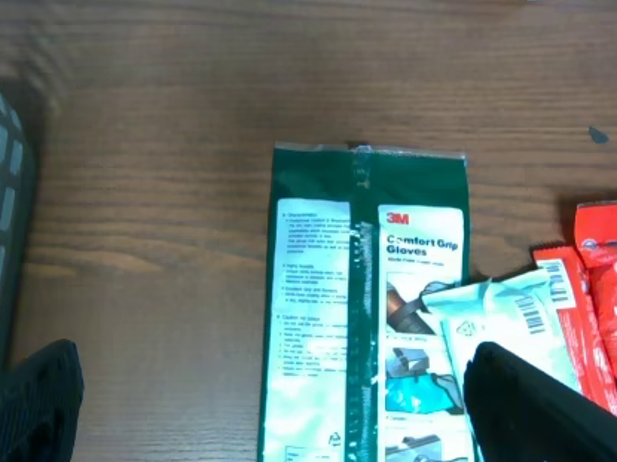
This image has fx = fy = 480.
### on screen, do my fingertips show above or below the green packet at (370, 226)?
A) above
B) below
B

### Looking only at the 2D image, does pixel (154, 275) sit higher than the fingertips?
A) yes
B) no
A

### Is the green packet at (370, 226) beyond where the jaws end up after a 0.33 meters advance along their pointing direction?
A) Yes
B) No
B

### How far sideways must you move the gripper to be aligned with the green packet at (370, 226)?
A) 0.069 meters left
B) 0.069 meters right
B

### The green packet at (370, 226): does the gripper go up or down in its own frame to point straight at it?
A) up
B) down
B

